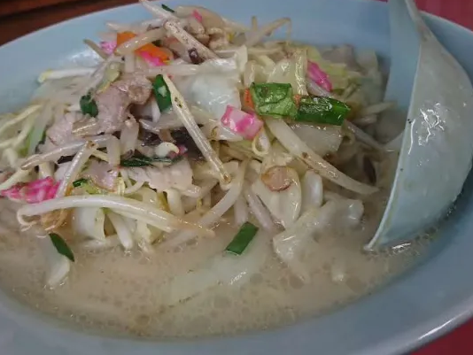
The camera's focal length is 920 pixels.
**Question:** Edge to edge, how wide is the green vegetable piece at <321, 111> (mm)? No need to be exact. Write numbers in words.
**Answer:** ten millimetres

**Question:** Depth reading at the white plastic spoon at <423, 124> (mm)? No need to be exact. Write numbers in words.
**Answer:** three hundred seventeen millimetres

